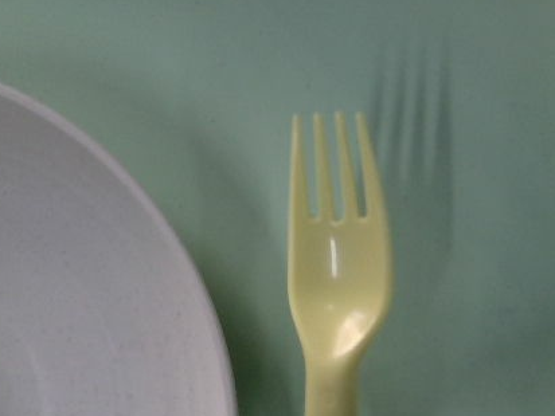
1. Estimate the true distance between the surface at (212,349) and the surface at (432,340). (in centimeters)
6.3
2. What's the z-distance of the surface at (413,385) from the camera? (in centimeters)
17.5
3. From the surface at (413,385), how far is the surface at (161,32)? (in centimeters)
12.6
4. What is the depth value of the surface at (432,201)? (in centimeters)
17.6
5. If I'm looking through this camera, how far away is the surface at (167,358)? (in centimeters)
17.8
6. which of the surface at (212,349) and the surface at (161,32) does the camera see from farther away
surface at (161,32)
7. What is the depth value of the surface at (249,121)? (in centimeters)
18.4
8. how far apart the surface at (167,358) and the surface at (432,201)
(in centimeters)
8.8
